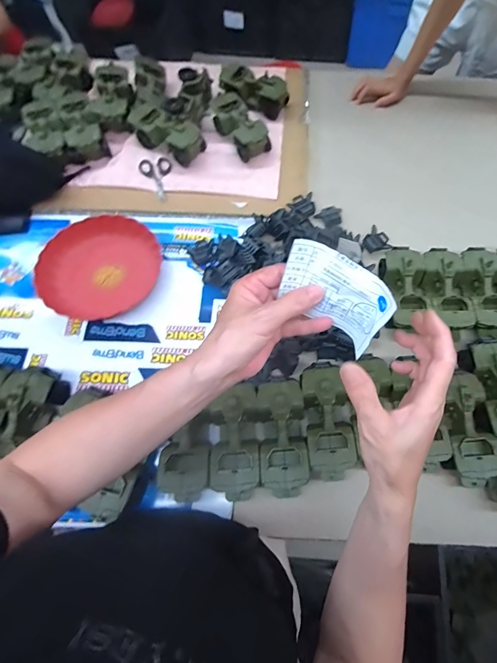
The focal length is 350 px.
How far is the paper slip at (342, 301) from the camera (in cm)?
29.3
